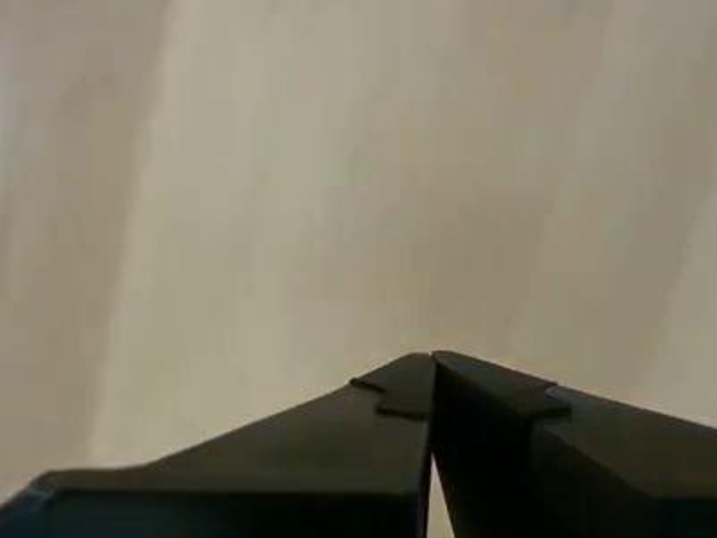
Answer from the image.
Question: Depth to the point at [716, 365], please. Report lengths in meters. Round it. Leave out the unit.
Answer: 0.18

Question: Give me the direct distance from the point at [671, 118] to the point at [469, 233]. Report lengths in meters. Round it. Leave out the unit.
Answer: 0.07

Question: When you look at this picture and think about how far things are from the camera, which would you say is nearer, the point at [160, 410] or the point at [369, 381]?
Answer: point at [369, 381]

